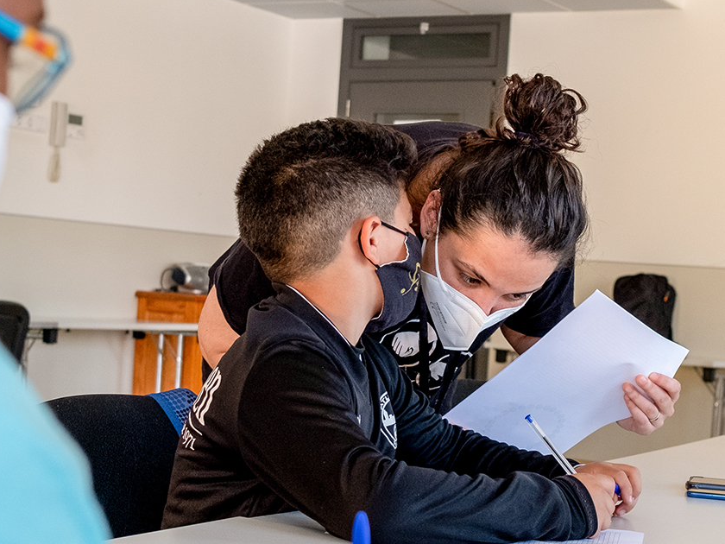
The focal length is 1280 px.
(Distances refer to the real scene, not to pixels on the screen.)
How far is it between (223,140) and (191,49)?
1.60 feet

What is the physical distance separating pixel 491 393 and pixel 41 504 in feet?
5.17

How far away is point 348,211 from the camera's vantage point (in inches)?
65.5

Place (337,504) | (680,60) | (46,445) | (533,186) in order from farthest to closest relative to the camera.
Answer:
(680,60) > (533,186) > (337,504) > (46,445)

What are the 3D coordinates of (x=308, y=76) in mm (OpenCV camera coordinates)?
(-280, -1035, 6854)

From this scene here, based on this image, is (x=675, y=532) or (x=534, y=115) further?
(x=534, y=115)

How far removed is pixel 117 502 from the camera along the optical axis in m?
1.75

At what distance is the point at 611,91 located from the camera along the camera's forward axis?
588 centimetres

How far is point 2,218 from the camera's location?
5.54m

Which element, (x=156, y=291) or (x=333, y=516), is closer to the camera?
(x=333, y=516)

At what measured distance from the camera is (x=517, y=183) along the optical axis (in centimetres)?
189

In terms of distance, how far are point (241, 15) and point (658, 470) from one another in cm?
480

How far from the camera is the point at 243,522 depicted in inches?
59.7

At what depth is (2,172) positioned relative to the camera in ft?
1.94

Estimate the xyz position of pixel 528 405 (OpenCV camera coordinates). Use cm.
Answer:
(26, 21, 198)

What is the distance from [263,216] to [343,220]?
11 centimetres

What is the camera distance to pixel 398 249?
171 cm

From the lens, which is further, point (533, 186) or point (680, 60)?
point (680, 60)

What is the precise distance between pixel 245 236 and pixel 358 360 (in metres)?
0.28

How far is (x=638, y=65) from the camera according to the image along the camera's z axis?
19.1 feet

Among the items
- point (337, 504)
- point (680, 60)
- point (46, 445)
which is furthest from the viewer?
point (680, 60)

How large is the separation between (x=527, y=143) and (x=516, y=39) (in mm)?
4352

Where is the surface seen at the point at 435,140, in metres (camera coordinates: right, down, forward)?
(0.13, -0.23, 2.24)
